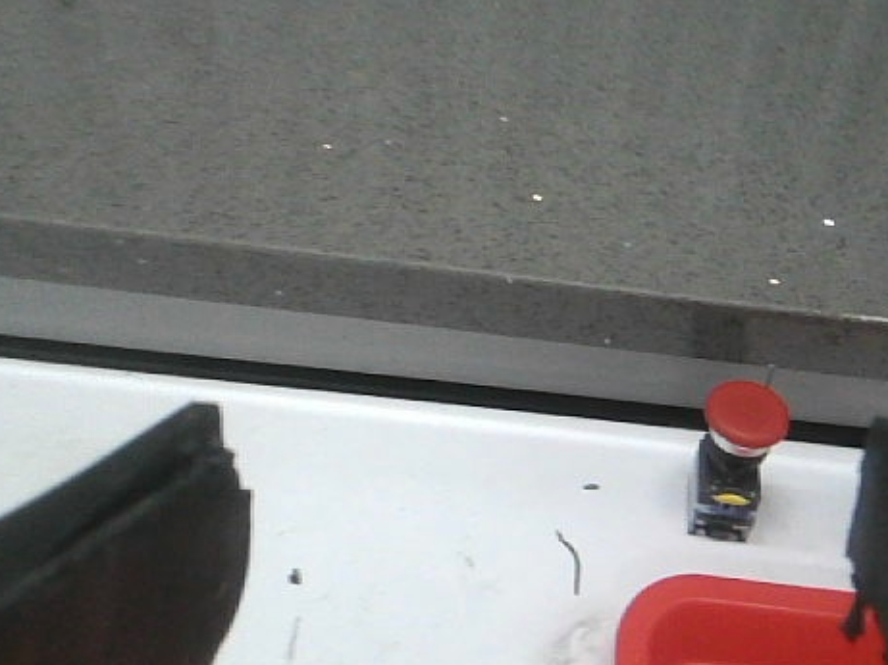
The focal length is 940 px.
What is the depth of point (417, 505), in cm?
46.7
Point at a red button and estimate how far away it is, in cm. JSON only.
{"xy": [744, 411], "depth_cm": 43.2}
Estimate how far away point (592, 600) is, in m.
0.43
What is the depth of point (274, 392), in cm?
51.9
